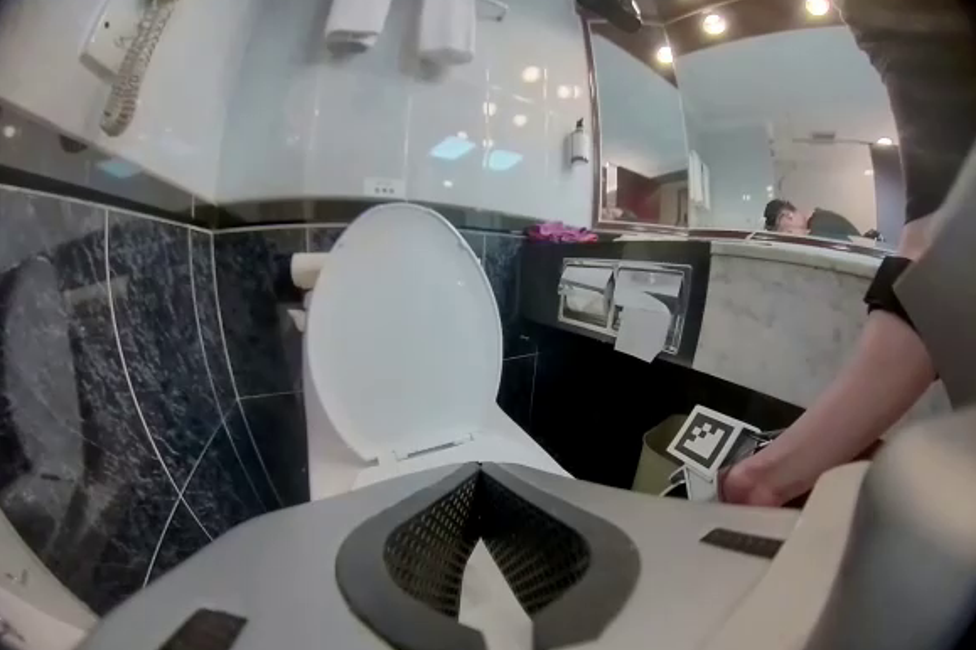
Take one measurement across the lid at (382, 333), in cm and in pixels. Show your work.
Real size ≈ 35.2 cm
Edge pixels: (307, 355), (495, 301)
Size in the image = √((495 - 307)² + (355 - 301)²) = 196 px
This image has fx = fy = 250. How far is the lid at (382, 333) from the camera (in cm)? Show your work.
Depth = focal length · real size / size in the image = 250 · 35.2 / 196 = 44.9 cm
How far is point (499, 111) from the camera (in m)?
0.627
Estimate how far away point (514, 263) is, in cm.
78.2
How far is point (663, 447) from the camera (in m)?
0.662
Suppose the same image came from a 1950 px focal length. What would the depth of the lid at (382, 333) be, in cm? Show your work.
Depth = focal length · real size / size in the image = 1950 · 35.2 / 196 = 350.2 cm
